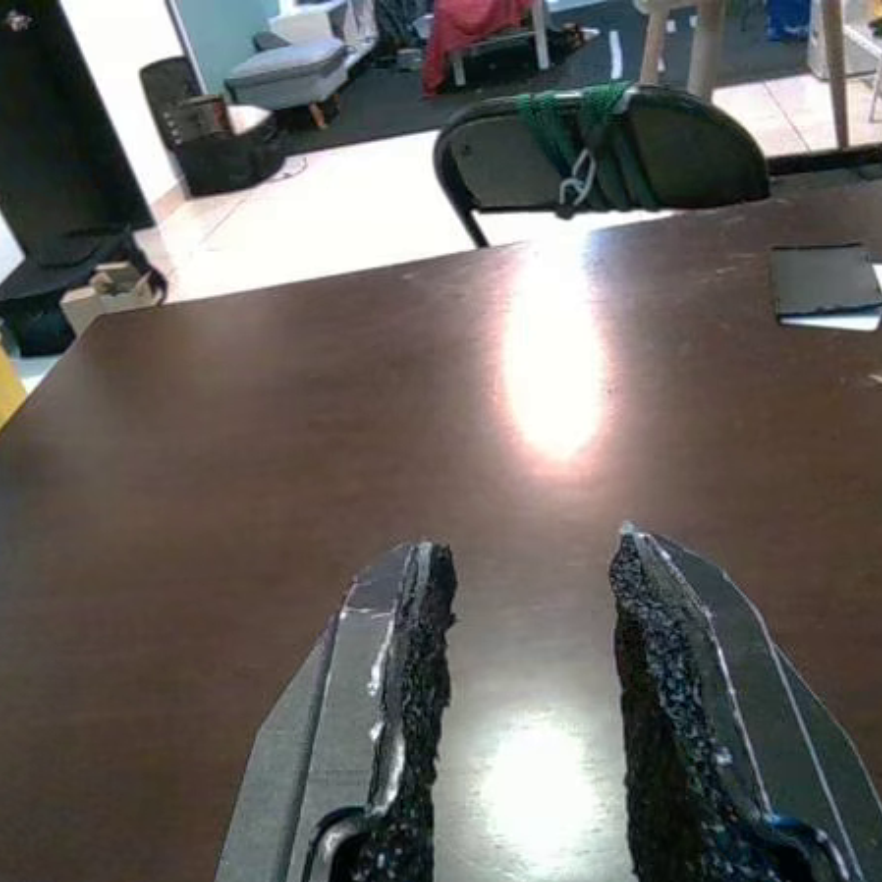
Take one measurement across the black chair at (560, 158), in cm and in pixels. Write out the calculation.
Actual span ≈ 35.3 cm
Edges: (436, 178), (745, 130)
Apparent span = sqrt((745 - 436)^2 + (178 - 130)^2) = 313 px
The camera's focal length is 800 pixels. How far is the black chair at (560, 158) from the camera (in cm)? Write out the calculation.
Depth = focal length * actual span / apparent span = 800 * 35.3 / 313 = 90.2 cm
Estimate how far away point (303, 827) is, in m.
0.066
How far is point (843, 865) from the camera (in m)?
0.061
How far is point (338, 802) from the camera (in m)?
0.068
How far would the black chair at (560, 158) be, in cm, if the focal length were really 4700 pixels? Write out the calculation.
Depth = focal length * actual span / apparent span = 4700 * 35.3 / 313 = 530.1 cm
